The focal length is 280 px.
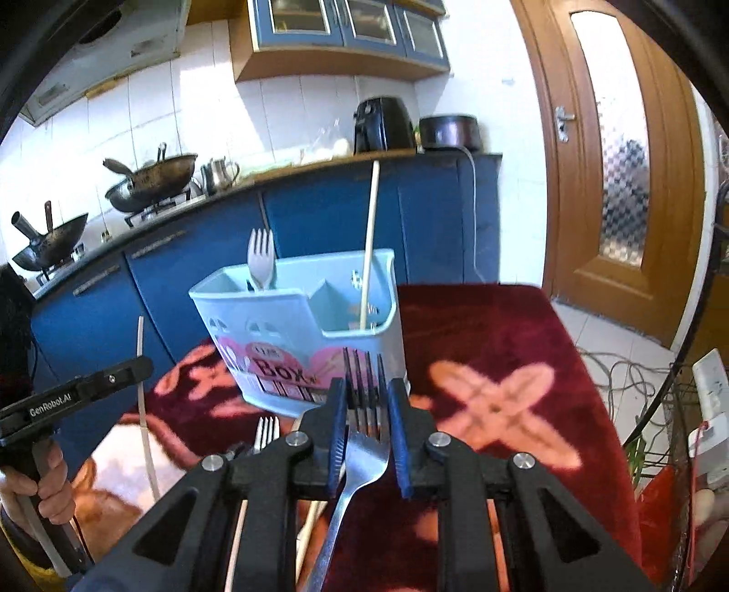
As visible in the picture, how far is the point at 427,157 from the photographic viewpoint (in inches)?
35.99

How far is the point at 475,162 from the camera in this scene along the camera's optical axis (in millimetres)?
1095

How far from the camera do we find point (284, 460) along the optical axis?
6.6 cm

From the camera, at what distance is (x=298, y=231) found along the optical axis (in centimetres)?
72.9

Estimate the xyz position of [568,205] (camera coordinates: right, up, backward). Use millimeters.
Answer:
(983, 537, -1008)

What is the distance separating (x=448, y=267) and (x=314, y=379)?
109.0 cm

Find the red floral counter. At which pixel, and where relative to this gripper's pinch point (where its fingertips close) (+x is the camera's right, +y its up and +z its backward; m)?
(479, 337), offset (0.138, 0.010, -0.192)

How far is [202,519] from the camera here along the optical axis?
0.04 meters

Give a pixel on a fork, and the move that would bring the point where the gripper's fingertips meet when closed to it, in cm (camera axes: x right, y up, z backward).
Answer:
[365, 437], offset (-0.1, -1.6, 1.6)

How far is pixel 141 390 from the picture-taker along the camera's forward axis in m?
0.16

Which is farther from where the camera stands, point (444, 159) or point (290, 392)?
point (444, 159)

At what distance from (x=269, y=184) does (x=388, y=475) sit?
0.69 meters

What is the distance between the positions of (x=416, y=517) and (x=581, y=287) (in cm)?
149.3

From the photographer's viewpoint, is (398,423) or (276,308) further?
(276,308)

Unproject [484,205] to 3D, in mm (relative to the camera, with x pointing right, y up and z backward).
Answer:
(596, 556, -1232)

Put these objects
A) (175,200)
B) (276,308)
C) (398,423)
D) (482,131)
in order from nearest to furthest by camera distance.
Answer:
(398,423) < (276,308) < (175,200) < (482,131)

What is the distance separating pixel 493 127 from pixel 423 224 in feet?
2.60

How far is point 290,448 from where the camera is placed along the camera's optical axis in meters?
0.07

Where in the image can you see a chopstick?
(368, 246)

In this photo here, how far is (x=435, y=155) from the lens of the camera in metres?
0.92
